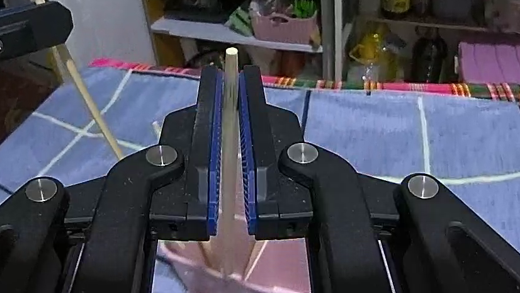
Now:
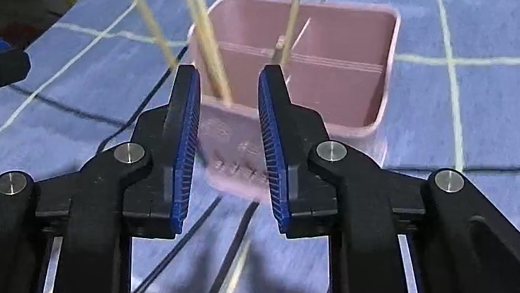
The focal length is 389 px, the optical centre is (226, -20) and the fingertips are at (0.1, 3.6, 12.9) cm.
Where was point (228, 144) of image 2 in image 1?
[209, 287]
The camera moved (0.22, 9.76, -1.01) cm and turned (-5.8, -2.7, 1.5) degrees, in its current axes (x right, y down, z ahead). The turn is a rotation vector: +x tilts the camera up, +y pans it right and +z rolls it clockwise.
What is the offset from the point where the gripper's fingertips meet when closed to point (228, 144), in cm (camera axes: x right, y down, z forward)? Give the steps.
Same point in image 1: (209, 287)
Lens distortion: too large to triangulate
Estimated depth ≈ 27.4 cm
Right of the camera ≈ 0.1 cm
Down from the camera ≈ 12.3 cm
Offset = (right, down, depth) - fingertips = (0.1, 12.3, 27.4) - (0.1, 3.6, 12.9) = (0.0, 8.7, 14.5) cm
Is that point where the fingertips would close? no
